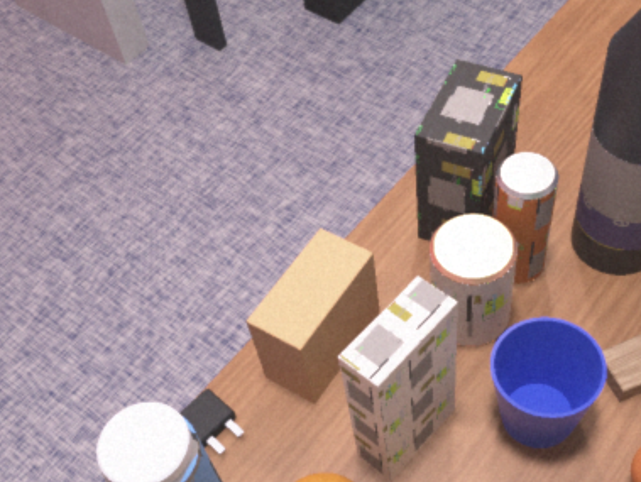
How far is the box near <401, 377> from where the picture was taken, in cm?

about 62.9 cm

Give the depth of the surface at <523, 437> relative to the camera. (Unit: cm)

about 72.8 cm

How far into the scene is the surface at <0, 53>, counting from the camera, in cm?

about 259.3 cm

What depth does the camera see the surface at <428, 399> at, in cm?

about 70.3 cm

The surface at <440, 154> and the surface at <141, 171>: which of them is farther from the lens?

the surface at <141, 171>

What is the depth value of the surface at <449, 339>, in cm?

about 66.3 cm

